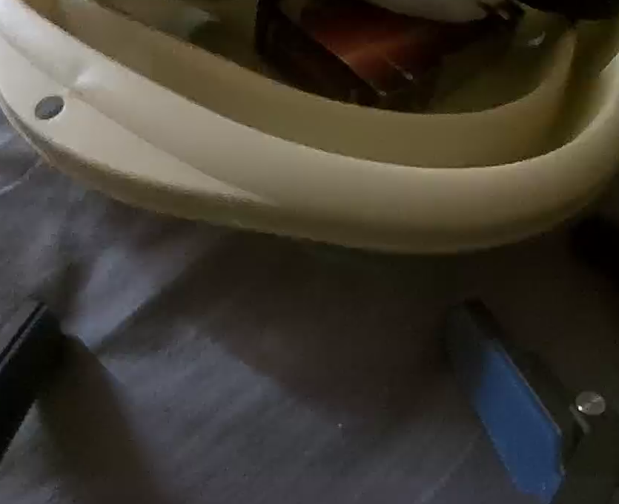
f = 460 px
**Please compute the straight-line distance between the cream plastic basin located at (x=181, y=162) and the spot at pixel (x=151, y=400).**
63 millimetres

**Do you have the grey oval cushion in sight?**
no

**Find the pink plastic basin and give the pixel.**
no pink plastic basin in view

